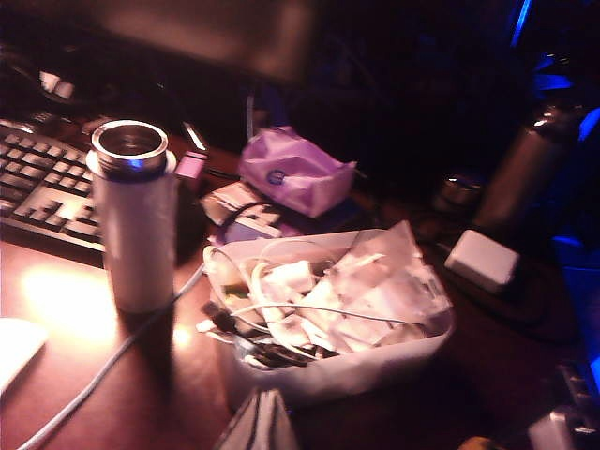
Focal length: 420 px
<question>Please say if the translucent box at (375, 371) is on the left or right of the tool. Return JSON.</question>
<answer>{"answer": "right"}</answer>
<question>After a 0.17 m push forward along its pointing axis, is the end effector still shy of the translucent box at (375, 371)? Return JSON.</question>
<answer>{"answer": true}</answer>
